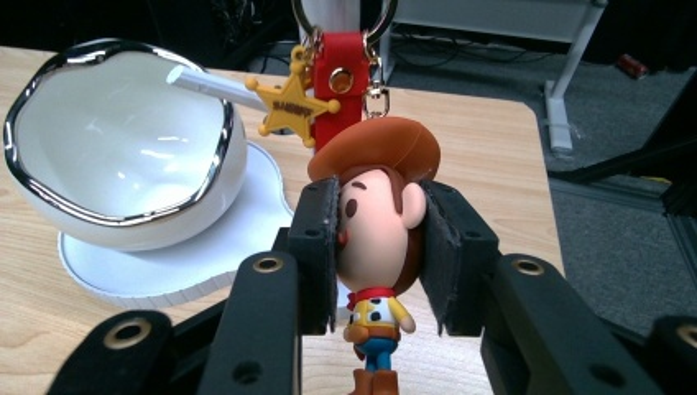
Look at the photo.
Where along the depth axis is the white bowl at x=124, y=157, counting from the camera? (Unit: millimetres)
269 millimetres
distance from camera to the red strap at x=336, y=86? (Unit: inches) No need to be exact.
5 inches
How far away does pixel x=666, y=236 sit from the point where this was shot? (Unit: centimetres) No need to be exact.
102 centimetres
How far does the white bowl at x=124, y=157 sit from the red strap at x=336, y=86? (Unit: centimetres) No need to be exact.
22 centimetres
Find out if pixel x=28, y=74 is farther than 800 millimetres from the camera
Nope
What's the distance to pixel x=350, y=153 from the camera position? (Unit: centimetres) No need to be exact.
10 centimetres
